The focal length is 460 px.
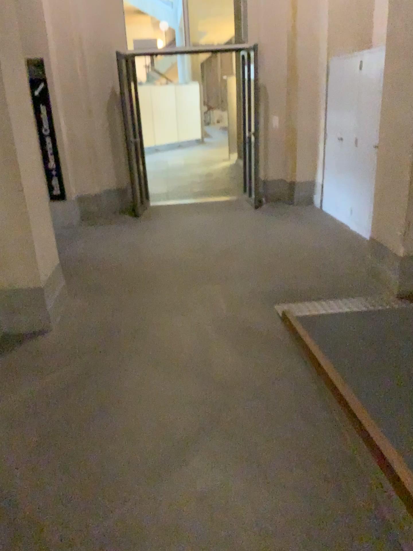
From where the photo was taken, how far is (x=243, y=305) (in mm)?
3713

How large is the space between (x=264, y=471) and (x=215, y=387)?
2.25 ft

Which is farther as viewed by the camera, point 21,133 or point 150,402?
point 21,133

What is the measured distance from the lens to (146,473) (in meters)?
2.06

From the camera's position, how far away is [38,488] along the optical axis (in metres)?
2.01

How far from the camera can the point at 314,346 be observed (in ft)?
9.06

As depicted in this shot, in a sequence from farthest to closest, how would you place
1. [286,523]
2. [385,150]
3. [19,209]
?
[385,150] → [19,209] → [286,523]

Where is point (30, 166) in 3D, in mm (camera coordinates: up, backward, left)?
(709, -3156, 1199)

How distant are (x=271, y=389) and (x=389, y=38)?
2670mm

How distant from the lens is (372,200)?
12.6ft

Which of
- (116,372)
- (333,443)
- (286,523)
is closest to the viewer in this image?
(286,523)

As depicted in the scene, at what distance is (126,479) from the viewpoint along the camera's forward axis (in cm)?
203

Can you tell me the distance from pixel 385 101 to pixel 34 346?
124 inches

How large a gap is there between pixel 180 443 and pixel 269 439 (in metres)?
0.43

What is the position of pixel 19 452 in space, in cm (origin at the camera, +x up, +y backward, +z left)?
(-88, -224, 90)

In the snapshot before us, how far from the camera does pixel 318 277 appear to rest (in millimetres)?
4145

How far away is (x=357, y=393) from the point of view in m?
2.34

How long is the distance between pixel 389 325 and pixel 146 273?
230cm

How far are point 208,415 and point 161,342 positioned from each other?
0.89 metres

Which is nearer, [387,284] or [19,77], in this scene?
[19,77]

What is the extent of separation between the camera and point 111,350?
123 inches

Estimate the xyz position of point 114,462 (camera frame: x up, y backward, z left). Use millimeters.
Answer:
(-893, -2135, 423)
